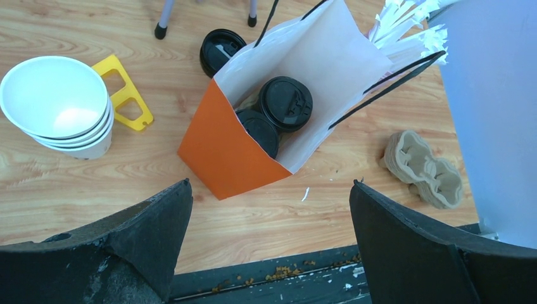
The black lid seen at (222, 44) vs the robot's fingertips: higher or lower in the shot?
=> higher
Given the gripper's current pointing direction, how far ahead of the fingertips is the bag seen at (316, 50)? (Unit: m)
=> around 0.277 metres
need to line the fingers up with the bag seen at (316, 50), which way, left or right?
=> right
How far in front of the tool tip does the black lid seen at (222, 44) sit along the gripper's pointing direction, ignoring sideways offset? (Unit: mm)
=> around 405 millimetres
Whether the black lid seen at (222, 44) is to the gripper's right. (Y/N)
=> N
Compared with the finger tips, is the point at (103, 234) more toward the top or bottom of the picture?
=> bottom
